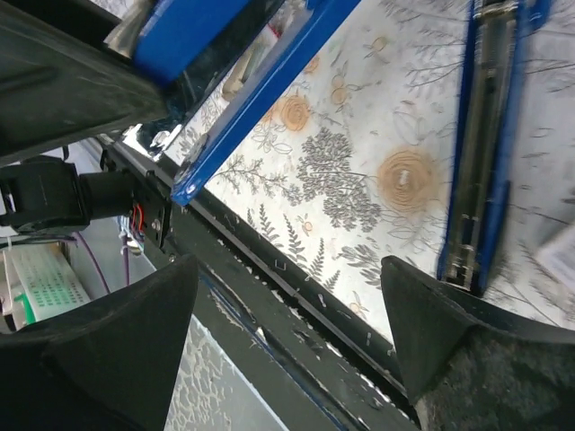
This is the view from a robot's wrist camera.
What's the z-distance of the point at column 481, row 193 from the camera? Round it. 17 centimetres
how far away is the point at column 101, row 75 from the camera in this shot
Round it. 12 centimetres
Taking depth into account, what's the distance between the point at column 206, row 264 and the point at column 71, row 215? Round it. 17 centimetres
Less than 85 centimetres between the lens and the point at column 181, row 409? yes
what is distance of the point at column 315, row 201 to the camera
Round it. 28 centimetres
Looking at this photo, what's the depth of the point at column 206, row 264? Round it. 40 centimetres
